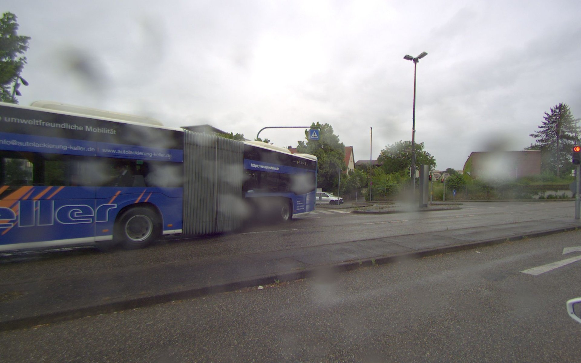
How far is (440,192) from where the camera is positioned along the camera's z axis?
39.8 meters

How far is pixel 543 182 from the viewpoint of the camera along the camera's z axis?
38461mm

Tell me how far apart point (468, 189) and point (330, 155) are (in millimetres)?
18581

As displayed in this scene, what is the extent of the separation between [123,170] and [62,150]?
1142 millimetres

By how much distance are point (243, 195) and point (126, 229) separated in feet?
11.3

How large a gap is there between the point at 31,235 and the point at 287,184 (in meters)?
8.42

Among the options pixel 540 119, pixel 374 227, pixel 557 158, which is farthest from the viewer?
pixel 557 158

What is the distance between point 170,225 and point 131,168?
1618 mm

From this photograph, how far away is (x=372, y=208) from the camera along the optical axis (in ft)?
57.4

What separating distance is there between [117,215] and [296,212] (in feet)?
25.9

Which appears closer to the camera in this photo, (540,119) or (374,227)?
(374,227)

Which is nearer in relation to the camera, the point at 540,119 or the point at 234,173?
the point at 234,173

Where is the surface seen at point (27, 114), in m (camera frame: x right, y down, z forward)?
(-4.86, -1.21, 5.46)

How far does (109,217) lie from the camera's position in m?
6.44

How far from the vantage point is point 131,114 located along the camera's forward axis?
22.9 feet

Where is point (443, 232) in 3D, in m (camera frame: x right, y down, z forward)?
(4.19, 1.32, 8.29)

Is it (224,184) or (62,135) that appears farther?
(224,184)

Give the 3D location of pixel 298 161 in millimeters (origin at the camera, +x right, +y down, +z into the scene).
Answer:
(237, -955, 13210)

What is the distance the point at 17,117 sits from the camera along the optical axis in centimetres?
536

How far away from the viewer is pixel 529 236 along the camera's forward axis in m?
8.70

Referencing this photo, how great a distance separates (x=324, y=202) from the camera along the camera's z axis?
97.3 feet

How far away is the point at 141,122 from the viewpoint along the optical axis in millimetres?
6942

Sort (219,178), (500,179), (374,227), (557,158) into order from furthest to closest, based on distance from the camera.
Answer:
(557,158), (500,179), (374,227), (219,178)
